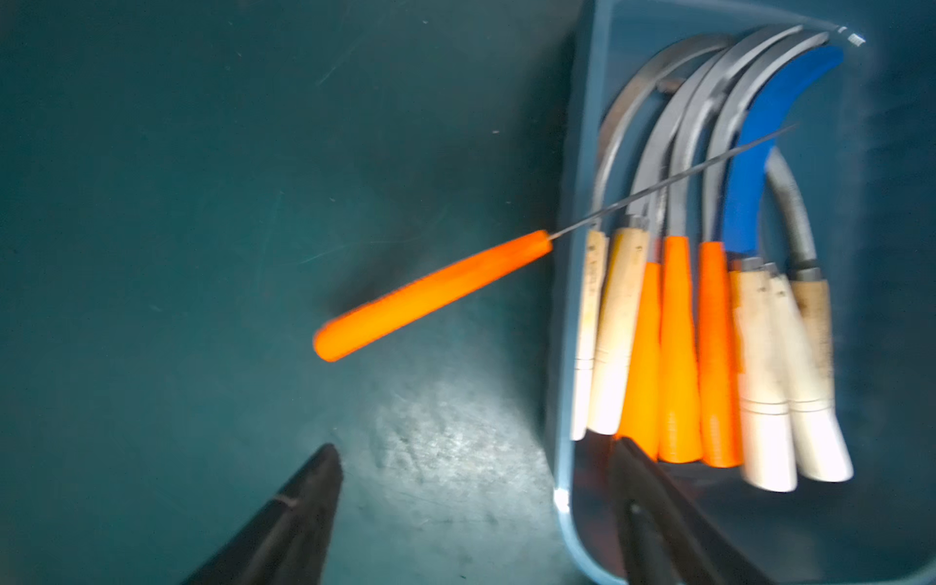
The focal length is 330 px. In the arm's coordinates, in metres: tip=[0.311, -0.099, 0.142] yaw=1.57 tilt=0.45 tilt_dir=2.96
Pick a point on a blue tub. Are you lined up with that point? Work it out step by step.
Blue tub: at (565, 354)
Going straight down, the gripper lands at: (448, 358)
Offset right in the picture ≈ 0.055 m
Offset up in the picture ≈ 0.017 m
Picture right, in the arm's axes = (cos(yaw), sin(yaw)) = (cos(1.57), sin(1.57)) = (0.001, 1.000)
Picture up, in the arm's axes = (-sin(yaw), cos(yaw)) = (-1.000, 0.001)
Move = offset right × picture right + offset up × picture up = 0.055 × (0.001, 1.000) + 0.017 × (-1.000, 0.001) = (-0.017, 0.055) m
Goal = tip + move = (0.311, -0.099) + (-0.017, 0.055) = (0.294, -0.044) m
Length of the move = √((-0.017)² + 0.055²) = 0.058 m
Lined up (within 0.02 m)? 0.058 ≥ 0.02, so no
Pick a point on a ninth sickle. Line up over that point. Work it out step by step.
Ninth sickle: at (431, 297)
Going straight down, the gripper lands at: (448, 358)
Offset right in the picture ≈ -0.010 m
Offset up in the picture ≈ 0.043 m
Picture right, in the arm's axes = (cos(yaw), sin(yaw)) = (cos(1.57), sin(1.57)) = (0.001, 1.000)
Picture up, in the arm's axes = (-sin(yaw), cos(yaw)) = (-1.000, 0.001)
Move = offset right × picture right + offset up × picture up = -0.010 × (0.001, 1.000) + 0.043 × (-1.000, 0.001) = (-0.043, -0.010) m
Goal = tip + move = (0.311, -0.099) + (-0.043, -0.010) = (0.268, -0.109) m
Length of the move = √((-0.043)² + (-0.010)²) = 0.044 m
Already lined up (within 0.02 m)? 0.044 ≥ 0.02, so no
